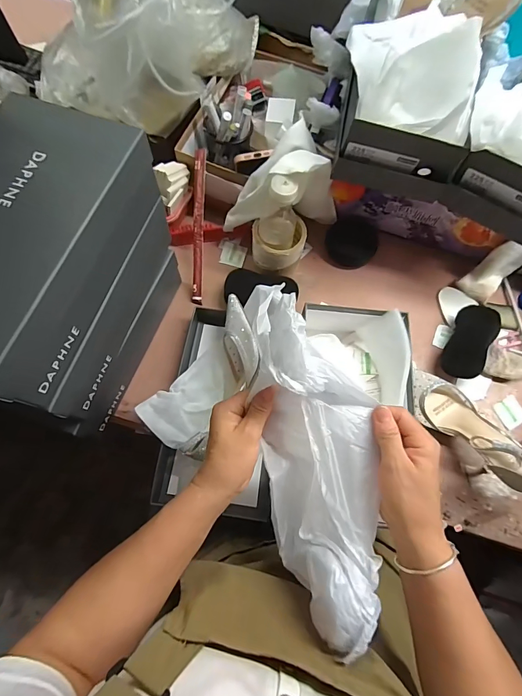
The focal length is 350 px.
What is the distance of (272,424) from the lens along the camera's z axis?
0.377 m

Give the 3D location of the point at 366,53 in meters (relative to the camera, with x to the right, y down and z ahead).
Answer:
(0.129, -0.362, 0.433)

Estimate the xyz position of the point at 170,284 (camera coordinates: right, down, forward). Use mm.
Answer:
(-150, -106, 588)

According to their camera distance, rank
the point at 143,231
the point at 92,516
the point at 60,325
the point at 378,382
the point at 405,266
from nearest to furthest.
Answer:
the point at 60,325 → the point at 143,231 → the point at 378,382 → the point at 405,266 → the point at 92,516

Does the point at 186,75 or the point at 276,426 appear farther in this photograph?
the point at 186,75

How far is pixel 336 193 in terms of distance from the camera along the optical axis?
64.2 centimetres

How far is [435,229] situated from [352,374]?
299 millimetres

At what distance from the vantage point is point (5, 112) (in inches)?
13.95

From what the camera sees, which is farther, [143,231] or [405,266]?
[405,266]

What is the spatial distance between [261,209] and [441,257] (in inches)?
13.57

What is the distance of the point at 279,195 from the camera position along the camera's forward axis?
1.628 ft

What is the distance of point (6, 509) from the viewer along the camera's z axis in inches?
42.26

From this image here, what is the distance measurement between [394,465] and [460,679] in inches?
6.72

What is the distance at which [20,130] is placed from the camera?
1.152 ft

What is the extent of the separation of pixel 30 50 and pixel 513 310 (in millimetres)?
1126

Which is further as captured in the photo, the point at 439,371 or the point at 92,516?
the point at 92,516

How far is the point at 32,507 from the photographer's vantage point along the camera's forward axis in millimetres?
1078

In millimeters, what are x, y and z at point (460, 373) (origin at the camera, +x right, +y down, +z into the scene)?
(324, 41, 579)

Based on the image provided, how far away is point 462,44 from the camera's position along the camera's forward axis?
0.328m

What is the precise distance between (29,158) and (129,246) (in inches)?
4.89

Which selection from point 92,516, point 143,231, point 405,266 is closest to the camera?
point 143,231

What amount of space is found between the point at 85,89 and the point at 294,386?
2.244ft

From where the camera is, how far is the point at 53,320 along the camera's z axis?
13.12 inches
